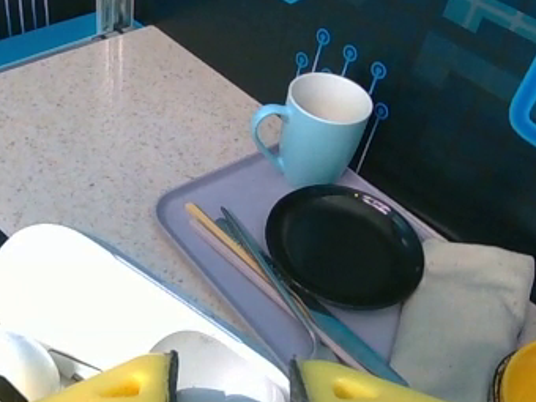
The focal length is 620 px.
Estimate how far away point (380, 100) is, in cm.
63.4
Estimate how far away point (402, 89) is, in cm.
61.0
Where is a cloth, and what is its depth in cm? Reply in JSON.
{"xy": [464, 319], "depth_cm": 51.4}
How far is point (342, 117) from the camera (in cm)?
62.3
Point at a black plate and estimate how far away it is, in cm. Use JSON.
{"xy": [341, 241], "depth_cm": 58.7}
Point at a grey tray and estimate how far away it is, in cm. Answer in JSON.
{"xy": [246, 186], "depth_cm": 63.8}
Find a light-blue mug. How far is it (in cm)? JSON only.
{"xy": [327, 111], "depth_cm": 63.1}
